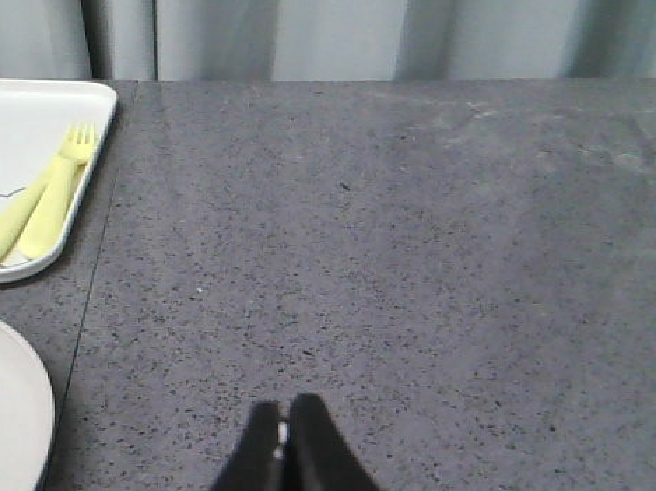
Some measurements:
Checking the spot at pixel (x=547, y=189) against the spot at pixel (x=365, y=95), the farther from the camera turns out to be the spot at pixel (x=365, y=95).
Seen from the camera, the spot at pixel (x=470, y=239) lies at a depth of forty-eight centimetres.
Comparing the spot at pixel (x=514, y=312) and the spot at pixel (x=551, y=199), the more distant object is the spot at pixel (x=551, y=199).
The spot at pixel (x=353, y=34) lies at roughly sixty-seven centimetres from the camera.
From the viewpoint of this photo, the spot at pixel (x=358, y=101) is sixty-five centimetres away.
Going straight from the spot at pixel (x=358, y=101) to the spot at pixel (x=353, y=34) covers seven centimetres.
